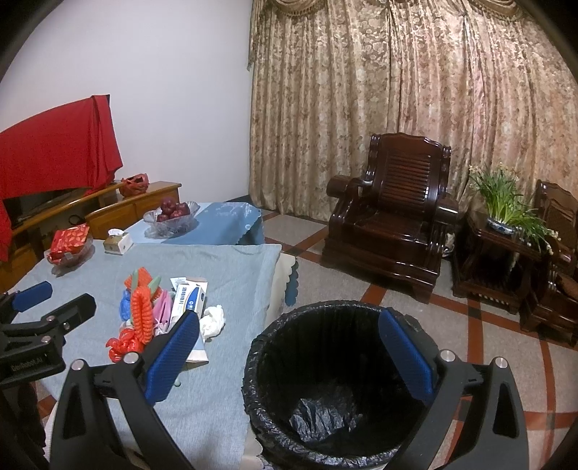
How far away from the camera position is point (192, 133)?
186.6 cm

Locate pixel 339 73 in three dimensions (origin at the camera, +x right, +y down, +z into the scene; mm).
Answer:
(492, -1687, 1640)

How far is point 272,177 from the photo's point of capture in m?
2.542

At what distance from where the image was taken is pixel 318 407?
0.433m

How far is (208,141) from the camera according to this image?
2062 millimetres

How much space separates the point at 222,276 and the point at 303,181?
195.9cm

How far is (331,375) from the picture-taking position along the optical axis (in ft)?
1.537

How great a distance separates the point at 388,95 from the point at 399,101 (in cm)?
11.3

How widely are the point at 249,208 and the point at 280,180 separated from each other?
1.367 m

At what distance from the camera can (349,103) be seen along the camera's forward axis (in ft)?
5.726

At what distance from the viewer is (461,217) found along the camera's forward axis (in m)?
1.373

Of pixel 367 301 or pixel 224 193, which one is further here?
pixel 224 193

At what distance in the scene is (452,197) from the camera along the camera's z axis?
1394 millimetres

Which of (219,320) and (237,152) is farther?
(237,152)

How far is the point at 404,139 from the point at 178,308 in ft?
6.079

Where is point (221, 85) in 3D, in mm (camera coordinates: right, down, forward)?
(-747, -1785, 1911)

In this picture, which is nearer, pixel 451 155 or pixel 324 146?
pixel 451 155

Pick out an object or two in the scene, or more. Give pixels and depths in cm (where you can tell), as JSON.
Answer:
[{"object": "black liner", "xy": [336, 383], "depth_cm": 46.4}, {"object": "plant", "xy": [506, 217]}, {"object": "dark wooden armchair", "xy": [394, 224], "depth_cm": 135.1}]
